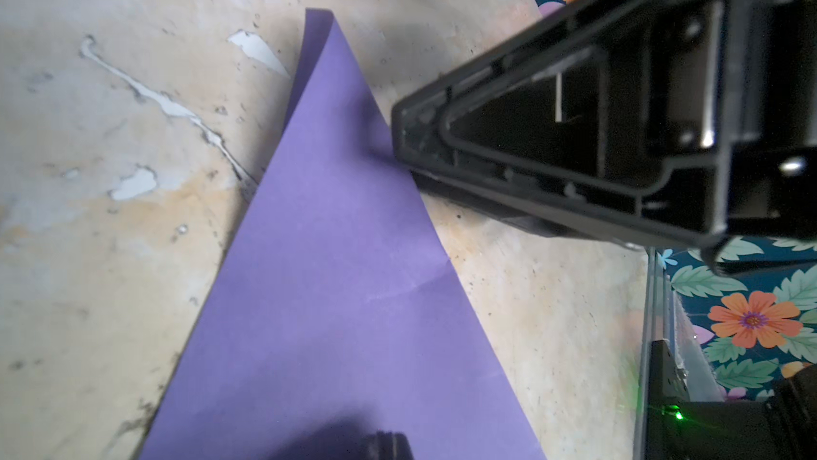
Question: Could you tell me how far to the left or right the purple paper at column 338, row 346 is from the fingers?
Answer: left by 1.6 cm

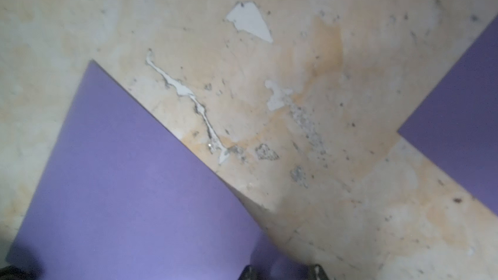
Question: Could you tell me how far to the left or right the purple paper at column 139, row 239 is from the fingers?
(A) left by 7.5 cm
(B) right by 7.5 cm
Answer: A

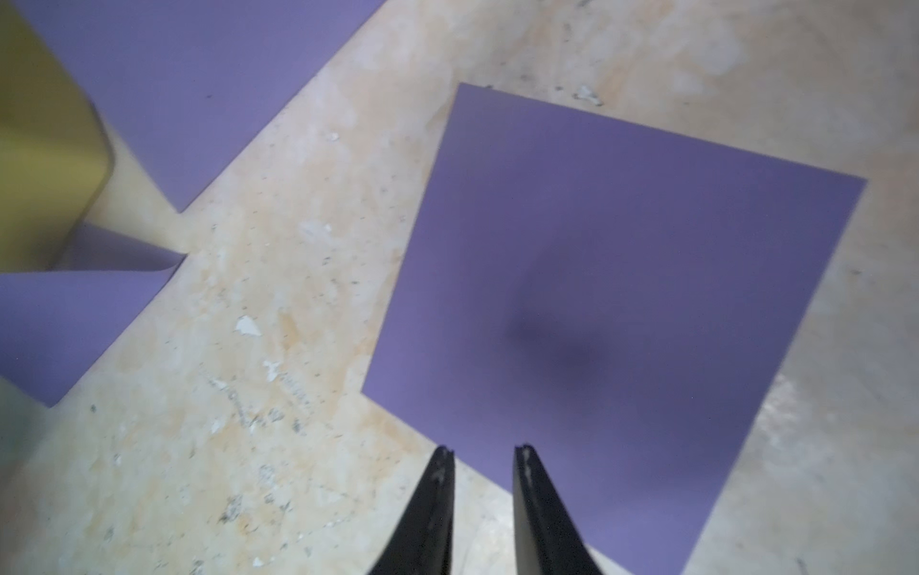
Question: Could you tell me how far to the left or right the paper at column 617, row 256 is from the fingers?
(A) left by 5.4 cm
(B) right by 5.4 cm
Answer: B

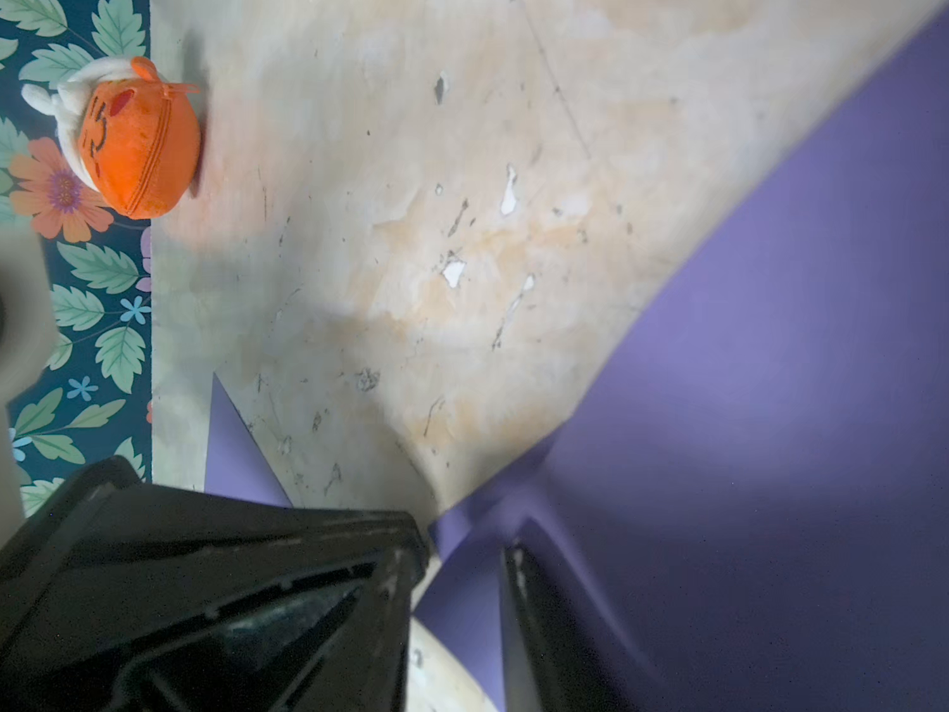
Question: Could you tell me how far to the left or right the orange plush toy is from the fingers?
(A) left by 17.7 cm
(B) right by 17.7 cm
Answer: A

